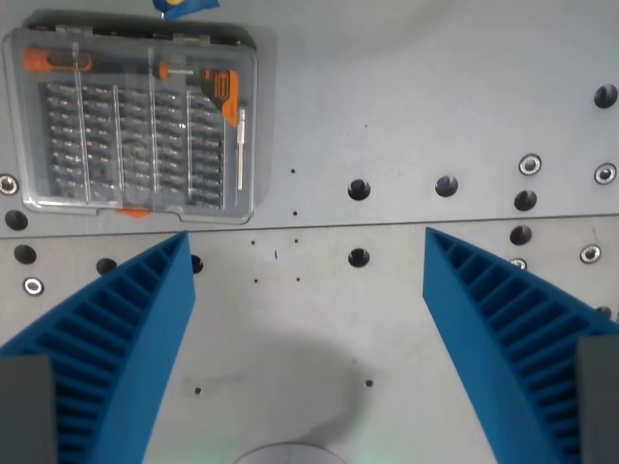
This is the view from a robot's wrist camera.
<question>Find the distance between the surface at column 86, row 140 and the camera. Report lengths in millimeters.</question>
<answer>426 millimeters</answer>
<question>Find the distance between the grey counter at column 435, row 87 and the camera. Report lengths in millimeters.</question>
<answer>433 millimeters</answer>
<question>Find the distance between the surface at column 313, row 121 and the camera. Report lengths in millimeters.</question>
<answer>443 millimeters</answer>
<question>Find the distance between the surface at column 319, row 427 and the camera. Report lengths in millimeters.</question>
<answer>560 millimeters</answer>
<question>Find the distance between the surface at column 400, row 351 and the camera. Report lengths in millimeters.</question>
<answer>527 millimeters</answer>
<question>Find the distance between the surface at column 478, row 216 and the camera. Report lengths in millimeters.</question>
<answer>478 millimeters</answer>
